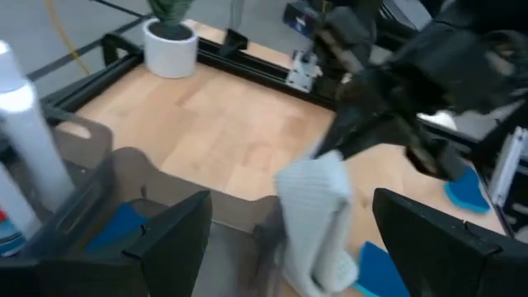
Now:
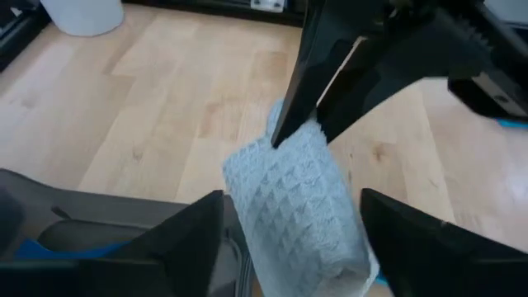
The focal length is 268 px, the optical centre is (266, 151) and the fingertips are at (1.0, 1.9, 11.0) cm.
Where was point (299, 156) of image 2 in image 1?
[328, 163]
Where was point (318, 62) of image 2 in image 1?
[342, 124]
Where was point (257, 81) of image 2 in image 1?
[284, 135]
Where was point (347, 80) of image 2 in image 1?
[351, 137]
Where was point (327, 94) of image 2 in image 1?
[341, 141]
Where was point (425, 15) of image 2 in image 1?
[391, 116]
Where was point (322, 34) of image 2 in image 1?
[348, 113]
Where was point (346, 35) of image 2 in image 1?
[358, 116]
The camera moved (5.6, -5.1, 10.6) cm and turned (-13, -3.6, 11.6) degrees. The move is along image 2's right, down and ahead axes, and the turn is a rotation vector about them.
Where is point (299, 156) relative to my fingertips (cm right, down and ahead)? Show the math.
Same point in image 1: (328, 163)
Lens distortion: small
Corrected for the turn = (328, 163) rotated by (13, 3.6, -11.6) degrees = (342, 87)
Parallax in y = 87 - 156 = -69 px
Pixels from centre = 87 - 151 = -64 px
Depth = (focal length * move down - pixels from centre * move ahead) / parallax = (268 * (-5.1) - (-64) * 10.6) / (-69) = (-1366.8 - (-678.4)) / (-69) = -688.4 / (-69) = 10.0 cm
Right of the camera = (x - centre x) * depth / focal length = (299 - 266) * 10.0 / 268 = 1.2 cm
Down from the camera = (y - centre y) * depth / focal length = (156 - 151) * 10.0 / 268 = 0.2 cm
Offset = (right, down, depth) - fingertips = (1.2, 0.2, 10.0) - (1.0, 1.9, 11.0) = (0.2, -1.7, -1.0) cm
If I closed now, would that point be between the fingertips? no
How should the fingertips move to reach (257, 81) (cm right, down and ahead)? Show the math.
Same point in image 1: (284, 135)
Lens distortion: small
Corrected for the turn = (284, 135) rotated by (13, 3.6, -11.6) degrees = (292, 67)
Parallax in x = 292 - 257 = 35 px
Pixels from centre = 292 - 266 = 26 px
Depth = (focal length * move right - pixels from centre * move ahead) / parallax = (268 * 5.6 - 26 * 10.6) / 35 = (1500.8 - 275.6) / 35 = 1225.2 / 35 = 35.0 cm
Right of the camera = (x - centre x) * depth / focal length = (257 - 266) * 35.0 / 268 = -1.2 cm
Down from the camera = (y - centre y) * depth / focal length = (81 - 151) * 35.0 / 268 = -9.1 cm
Offset = (right, down, depth) - fingertips = (-1.2, -9.1, 35.0) - (1.0, 1.9, 11.0) = (-2.2, -11.0, 24.0) cm
If I closed now, would that point be between the fingertips? no
